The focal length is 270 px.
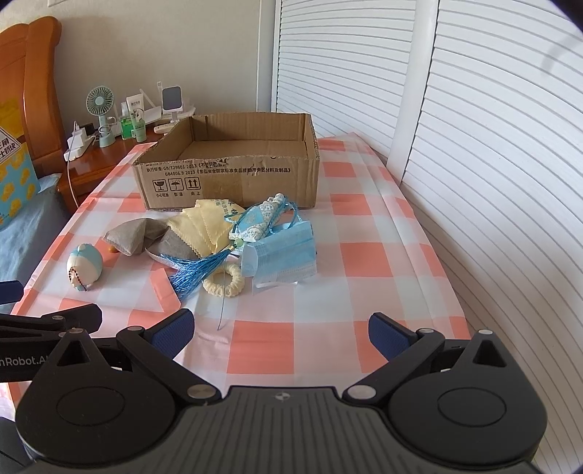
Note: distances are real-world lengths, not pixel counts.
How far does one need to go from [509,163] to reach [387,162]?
0.266m

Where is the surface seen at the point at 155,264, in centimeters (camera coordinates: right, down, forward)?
(-15.0, 1.7, 29.1)

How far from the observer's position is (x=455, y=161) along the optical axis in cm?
35.4

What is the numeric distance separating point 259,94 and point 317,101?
39.5 cm

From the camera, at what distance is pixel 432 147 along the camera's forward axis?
388 millimetres

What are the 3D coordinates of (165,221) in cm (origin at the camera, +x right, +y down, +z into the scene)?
(-15.3, -3.7, 32.6)

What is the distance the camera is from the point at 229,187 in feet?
1.111

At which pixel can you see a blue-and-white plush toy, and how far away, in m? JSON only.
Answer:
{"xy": [85, 266], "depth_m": 0.239}

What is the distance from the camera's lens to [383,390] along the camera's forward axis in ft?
0.200

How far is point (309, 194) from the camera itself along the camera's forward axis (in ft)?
1.139

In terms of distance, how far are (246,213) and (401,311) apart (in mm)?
198

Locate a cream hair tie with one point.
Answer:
[225,283]

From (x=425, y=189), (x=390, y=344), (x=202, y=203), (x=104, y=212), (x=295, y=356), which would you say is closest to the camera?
(x=390, y=344)

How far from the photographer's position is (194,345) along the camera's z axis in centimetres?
22.1

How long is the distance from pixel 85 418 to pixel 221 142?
54.5cm

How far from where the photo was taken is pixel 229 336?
23.0 centimetres

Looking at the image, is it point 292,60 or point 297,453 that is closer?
point 297,453

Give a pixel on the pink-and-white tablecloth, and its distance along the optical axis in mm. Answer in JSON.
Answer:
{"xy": [328, 285], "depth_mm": 277}

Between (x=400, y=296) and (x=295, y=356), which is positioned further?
(x=400, y=296)

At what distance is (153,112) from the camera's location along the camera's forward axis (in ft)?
2.639

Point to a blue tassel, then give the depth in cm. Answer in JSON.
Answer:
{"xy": [254, 221], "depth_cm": 28.3}
